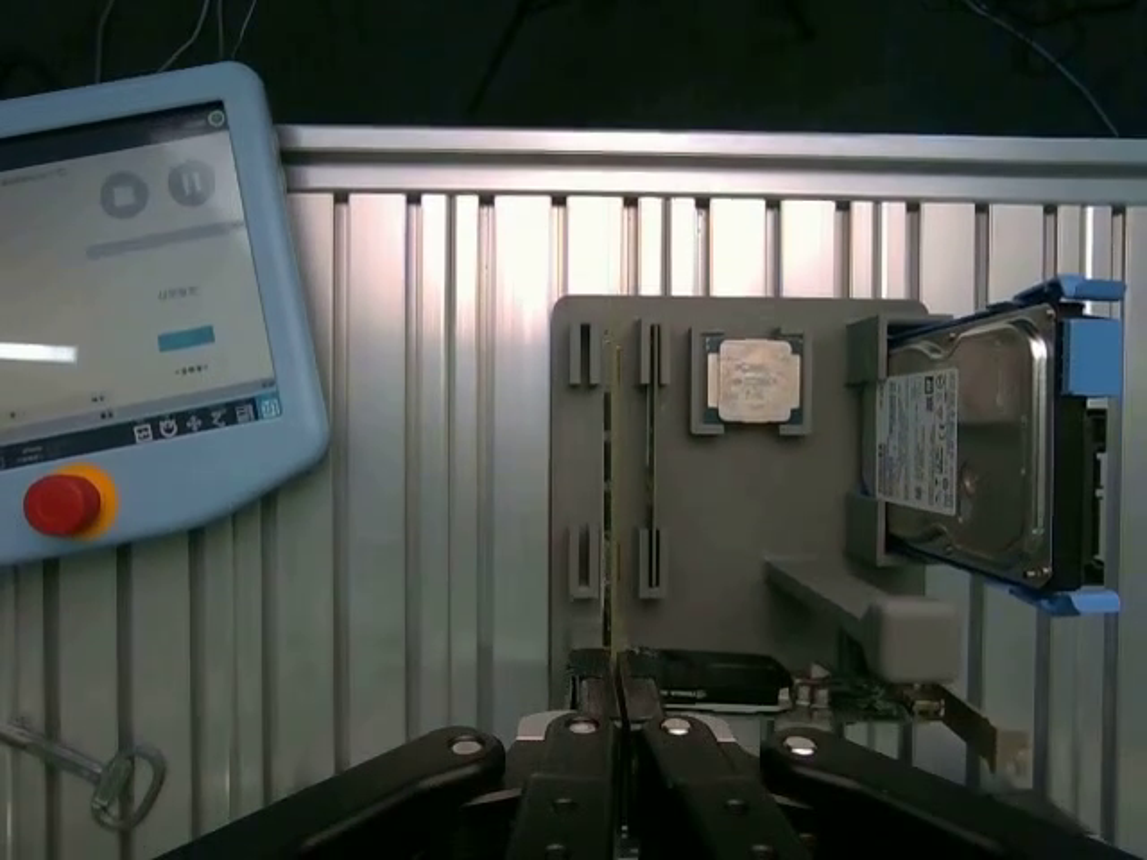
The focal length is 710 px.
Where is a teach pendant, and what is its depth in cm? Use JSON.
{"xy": [126, 305], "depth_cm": 35.3}
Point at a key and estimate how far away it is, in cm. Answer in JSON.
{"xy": [90, 776], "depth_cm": 38.0}
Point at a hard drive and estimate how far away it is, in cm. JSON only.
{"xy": [968, 450], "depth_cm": 28.2}
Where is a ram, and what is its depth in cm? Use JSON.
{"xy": [613, 504], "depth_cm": 37.8}
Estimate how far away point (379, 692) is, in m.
0.39
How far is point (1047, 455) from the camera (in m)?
0.24
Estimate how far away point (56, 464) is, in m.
0.34
